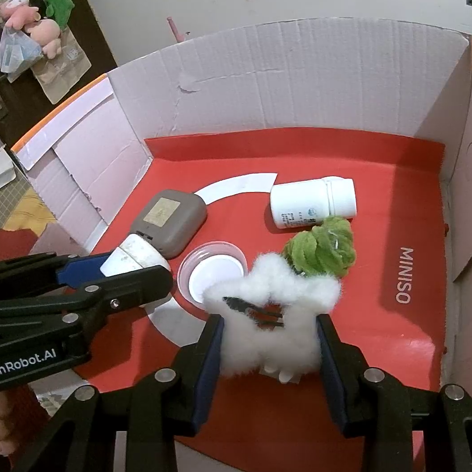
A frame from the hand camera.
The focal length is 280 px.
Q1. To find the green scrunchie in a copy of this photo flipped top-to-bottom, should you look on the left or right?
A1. Right.

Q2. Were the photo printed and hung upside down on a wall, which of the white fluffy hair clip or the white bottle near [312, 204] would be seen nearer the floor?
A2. The white bottle.

